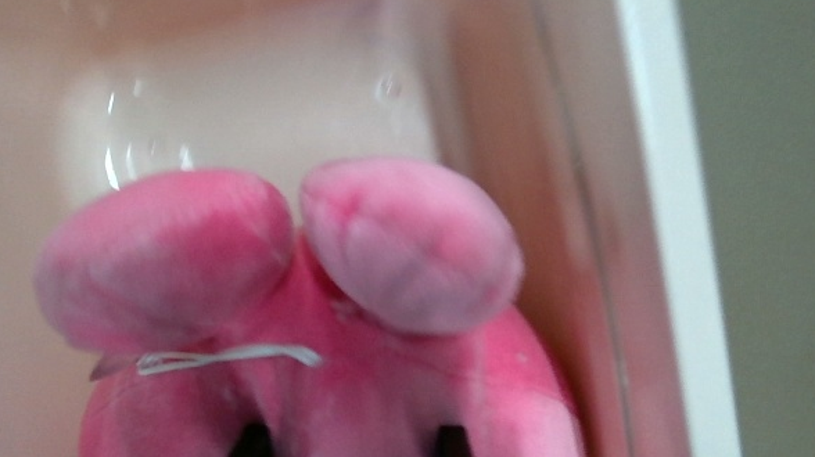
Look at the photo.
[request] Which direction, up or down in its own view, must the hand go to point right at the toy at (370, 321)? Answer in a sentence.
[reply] As shown by the wrist cam, the gripper reaches the toy at (370, 321) in aim by moving up.
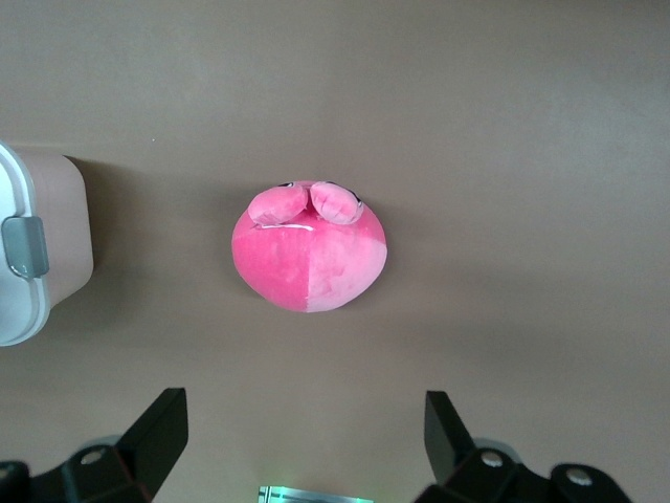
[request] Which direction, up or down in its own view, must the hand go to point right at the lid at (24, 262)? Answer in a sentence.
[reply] As shown by the wrist cam, the gripper reaches the lid at (24, 262) in aim by moving up.
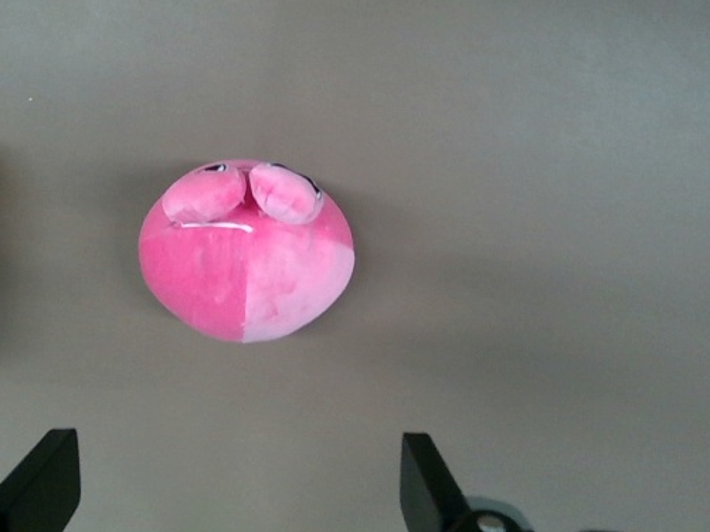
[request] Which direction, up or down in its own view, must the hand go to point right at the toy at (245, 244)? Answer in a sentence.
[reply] As shown by the wrist cam, the gripper reaches the toy at (245, 244) in aim by moving up.
